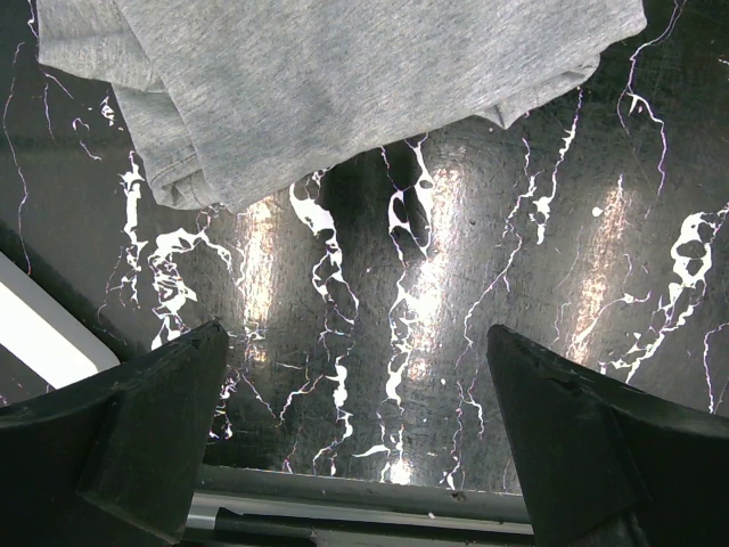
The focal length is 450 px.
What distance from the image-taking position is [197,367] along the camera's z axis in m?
0.119

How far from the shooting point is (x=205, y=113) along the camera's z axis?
20.8 cm

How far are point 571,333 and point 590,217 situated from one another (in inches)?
2.77

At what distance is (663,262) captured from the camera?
254 mm

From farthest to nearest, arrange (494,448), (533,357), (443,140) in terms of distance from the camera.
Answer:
1. (494,448)
2. (443,140)
3. (533,357)

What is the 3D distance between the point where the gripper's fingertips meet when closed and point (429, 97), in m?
0.114

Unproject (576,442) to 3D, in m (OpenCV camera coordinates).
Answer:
(0.043, 0.034, 0.090)

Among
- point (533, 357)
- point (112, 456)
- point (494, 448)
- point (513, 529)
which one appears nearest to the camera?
point (112, 456)

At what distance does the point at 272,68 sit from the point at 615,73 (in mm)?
172

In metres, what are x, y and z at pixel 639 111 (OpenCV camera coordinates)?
(0.143, -0.087, 0.230)

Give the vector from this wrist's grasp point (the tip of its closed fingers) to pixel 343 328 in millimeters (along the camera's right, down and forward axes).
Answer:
(-12, 11, 117)

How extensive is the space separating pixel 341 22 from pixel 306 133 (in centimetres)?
4.9

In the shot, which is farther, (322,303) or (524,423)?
(322,303)

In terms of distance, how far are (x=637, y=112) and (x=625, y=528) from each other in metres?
0.225

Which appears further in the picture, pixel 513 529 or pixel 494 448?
pixel 513 529

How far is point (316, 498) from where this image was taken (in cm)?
32.2

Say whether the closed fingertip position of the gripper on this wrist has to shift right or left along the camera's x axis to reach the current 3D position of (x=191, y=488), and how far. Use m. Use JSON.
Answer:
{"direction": "left", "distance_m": 0.045}

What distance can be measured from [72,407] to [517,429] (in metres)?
0.105

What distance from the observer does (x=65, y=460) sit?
0.066 meters

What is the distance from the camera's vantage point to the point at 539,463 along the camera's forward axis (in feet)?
0.352

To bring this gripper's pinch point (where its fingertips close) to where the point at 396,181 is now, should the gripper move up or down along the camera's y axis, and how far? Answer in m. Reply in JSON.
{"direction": "up", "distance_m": 0.071}

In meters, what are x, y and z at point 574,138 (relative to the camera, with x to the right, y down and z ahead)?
(0.111, -0.074, 0.234)

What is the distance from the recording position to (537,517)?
0.356 ft

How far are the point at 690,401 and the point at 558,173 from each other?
17.5cm

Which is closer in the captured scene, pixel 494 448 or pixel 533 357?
pixel 533 357

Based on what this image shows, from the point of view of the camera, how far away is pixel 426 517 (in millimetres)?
325

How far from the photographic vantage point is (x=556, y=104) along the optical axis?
22.9 cm
